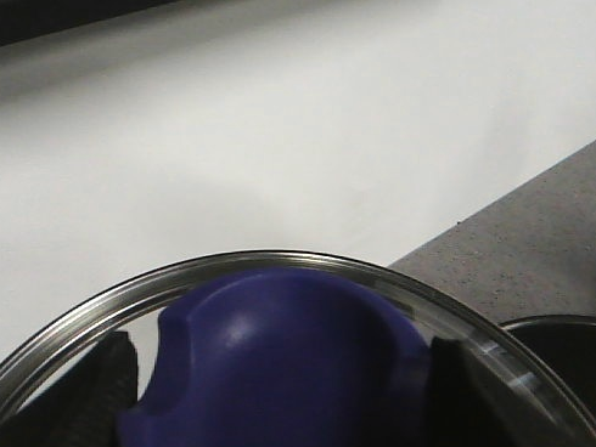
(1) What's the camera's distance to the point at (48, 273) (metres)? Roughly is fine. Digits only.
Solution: 0.34
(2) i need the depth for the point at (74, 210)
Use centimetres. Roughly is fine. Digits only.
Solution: 33
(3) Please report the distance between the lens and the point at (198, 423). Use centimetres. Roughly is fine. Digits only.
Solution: 12
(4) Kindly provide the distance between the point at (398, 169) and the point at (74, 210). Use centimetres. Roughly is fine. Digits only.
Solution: 27
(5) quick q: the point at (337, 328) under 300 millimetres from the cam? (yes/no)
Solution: yes
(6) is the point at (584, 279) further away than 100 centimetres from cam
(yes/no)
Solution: no
